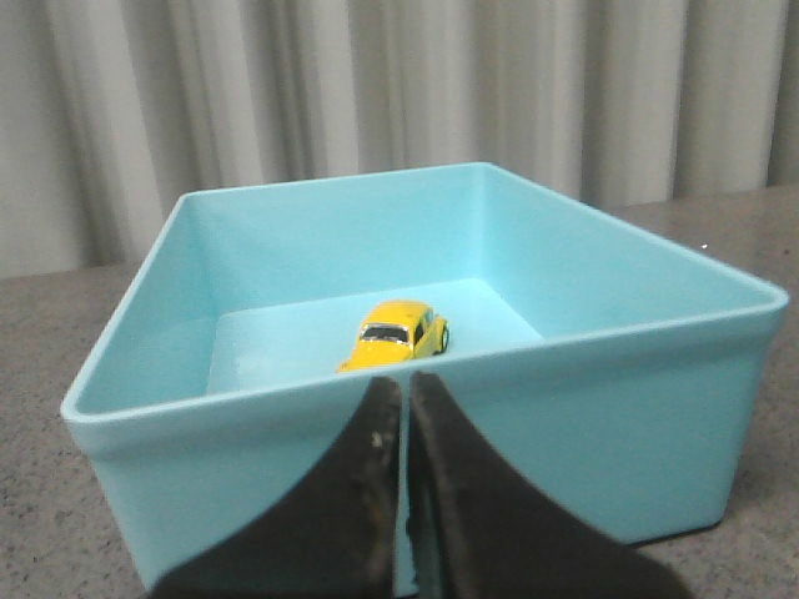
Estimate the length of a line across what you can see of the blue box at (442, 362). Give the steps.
True span ≈ 22.9 cm
Edges: (67, 397), (774, 332)
Span in pixels = √((774 − 67)² + (397 − 332)²) = 710 px
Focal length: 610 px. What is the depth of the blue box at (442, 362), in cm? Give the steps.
Depth = focal length × true span ÷ span in pixels = 610 × 22.9 ÷ 710 = 19.7 cm
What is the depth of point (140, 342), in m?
0.257
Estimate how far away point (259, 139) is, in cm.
63.7
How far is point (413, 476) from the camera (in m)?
0.095
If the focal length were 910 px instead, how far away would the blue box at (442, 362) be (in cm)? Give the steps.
Depth = focal length × true span ÷ span in pixels = 910 × 22.9 ÷ 710 = 29.4 cm
